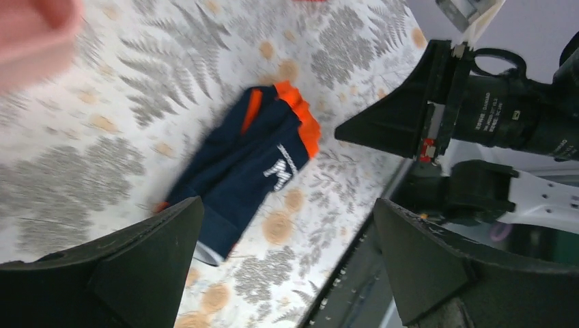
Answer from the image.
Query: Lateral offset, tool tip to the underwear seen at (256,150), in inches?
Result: left: 1.4 in
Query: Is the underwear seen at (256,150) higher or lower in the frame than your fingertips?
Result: higher
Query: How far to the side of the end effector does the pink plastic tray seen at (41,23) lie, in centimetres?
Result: left: 21.6 cm
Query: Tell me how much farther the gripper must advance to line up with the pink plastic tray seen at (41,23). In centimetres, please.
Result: 17.7 cm
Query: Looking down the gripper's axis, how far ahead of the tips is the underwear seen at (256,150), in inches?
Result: 5.5 in
